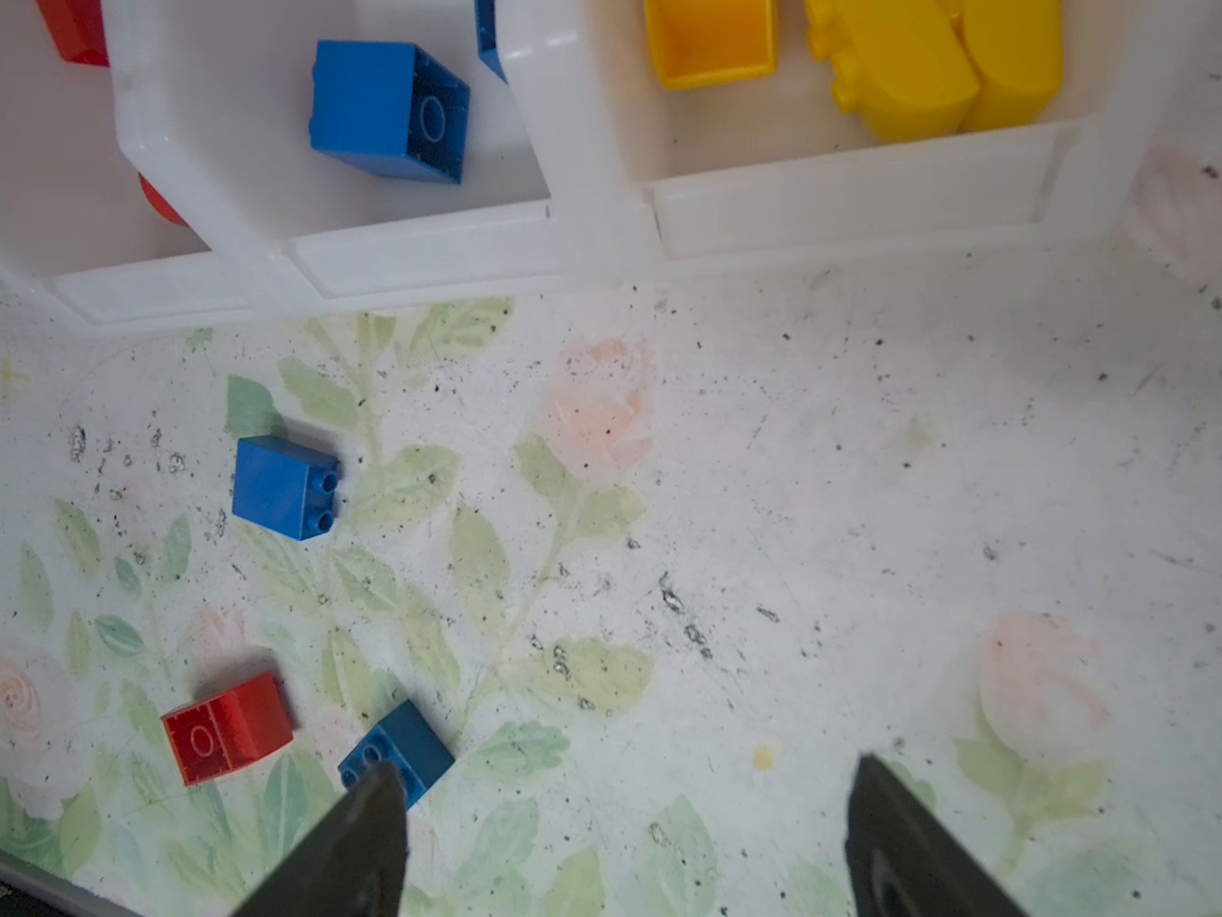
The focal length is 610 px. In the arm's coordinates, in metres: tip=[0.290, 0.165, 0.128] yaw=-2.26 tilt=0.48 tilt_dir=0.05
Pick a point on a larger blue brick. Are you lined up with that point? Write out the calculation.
Larger blue brick: at (386, 98)
Where the gripper would land: (749, 553)
Gap right in the picture: about -0.113 m
Gap up in the picture: about 0.139 m
Picture right, in the arm's axes = (cos(yaw), sin(yaw)) = (cos(-2.26), sin(-2.26)) = (-0.636, -0.772)
Picture up, in the arm's axes = (-sin(yaw), cos(yaw)) = (0.772, -0.636)
Move = gap right * picture right + gap up * picture up = -0.113 * (-0.636, -0.772) + 0.139 * (0.772, -0.636) = (0.179, -0.001) m
Target = tip + move = (0.290, 0.165) + (0.179, -0.001) = (0.469, 0.164) m
Distance to move = sqrt(0.179^2 + (-0.001)^2) = 0.179 m
Lined up (within 0.02 m)? 0.179 >= 0.02, so no
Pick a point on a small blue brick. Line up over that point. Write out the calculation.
Small blue brick: at (285, 477)
Where the gripper would land: (749, 553)
Gap right in the picture: about -0.189 m
Gap up in the picture: about 0.015 m
Picture right, in the arm's axes = (cos(yaw), sin(yaw)) = (cos(-2.26), sin(-2.26)) = (-0.636, -0.772)
Picture up, in the arm's axes = (-sin(yaw), cos(yaw)) = (0.772, -0.636)
Move = gap right * picture right + gap up * picture up = -0.189 * (-0.636, -0.772) + 0.015 * (0.772, -0.636) = (0.132, 0.136) m
Target = tip + move = (0.290, 0.165) + (0.132, 0.136) = (0.422, 0.301) m
Distance to move = sqrt(0.132^2 + 0.136^2) = 0.190 m
Already lined up (within 0.02 m)? 0.190 >= 0.02, so no
